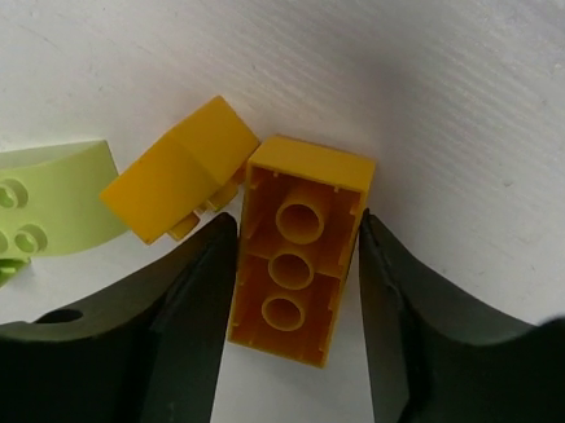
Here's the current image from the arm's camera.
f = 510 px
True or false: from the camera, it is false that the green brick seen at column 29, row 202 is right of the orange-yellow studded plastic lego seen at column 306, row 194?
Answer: True
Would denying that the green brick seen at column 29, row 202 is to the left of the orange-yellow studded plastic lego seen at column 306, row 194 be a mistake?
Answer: Yes
